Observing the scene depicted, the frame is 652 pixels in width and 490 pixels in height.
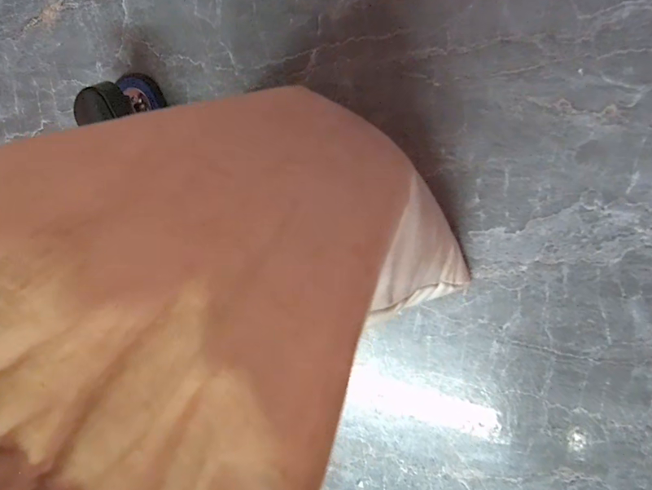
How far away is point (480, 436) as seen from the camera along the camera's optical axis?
369 millimetres

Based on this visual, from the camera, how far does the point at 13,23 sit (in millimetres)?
384

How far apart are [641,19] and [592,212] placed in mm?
94

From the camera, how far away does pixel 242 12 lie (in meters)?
0.351

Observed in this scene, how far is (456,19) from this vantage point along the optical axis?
329 mm

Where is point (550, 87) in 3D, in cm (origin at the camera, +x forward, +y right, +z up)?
(32.6, 12.0, 7.9)

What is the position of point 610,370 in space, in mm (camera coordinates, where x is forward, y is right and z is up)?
(347, 164, -70)

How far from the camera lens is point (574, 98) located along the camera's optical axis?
32.5cm

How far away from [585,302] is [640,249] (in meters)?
0.039

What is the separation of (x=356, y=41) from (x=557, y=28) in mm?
107

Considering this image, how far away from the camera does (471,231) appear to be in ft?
1.143

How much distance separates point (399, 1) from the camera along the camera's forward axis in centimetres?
33.3

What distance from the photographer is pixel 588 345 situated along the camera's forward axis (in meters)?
0.347

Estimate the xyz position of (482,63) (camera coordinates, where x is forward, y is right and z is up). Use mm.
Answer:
(331, 85, 95)

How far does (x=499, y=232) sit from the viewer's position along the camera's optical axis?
13.58 inches
